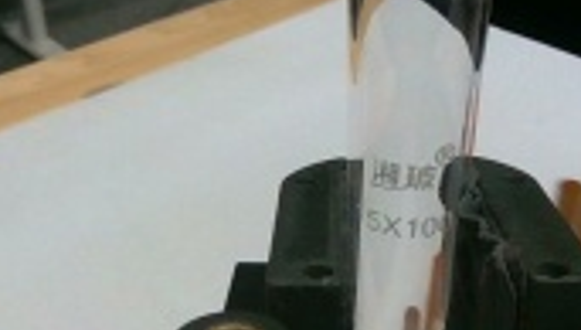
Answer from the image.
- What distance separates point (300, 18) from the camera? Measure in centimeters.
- Approx. 56.5 cm
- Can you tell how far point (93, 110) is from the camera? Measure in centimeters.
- Approx. 44.8 cm
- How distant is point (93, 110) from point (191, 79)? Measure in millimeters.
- Approx. 67 mm
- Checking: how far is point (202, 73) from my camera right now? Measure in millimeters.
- Approx. 489 mm
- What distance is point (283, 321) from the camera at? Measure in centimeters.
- Approx. 7.6 cm
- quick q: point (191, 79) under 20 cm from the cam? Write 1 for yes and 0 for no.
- 0
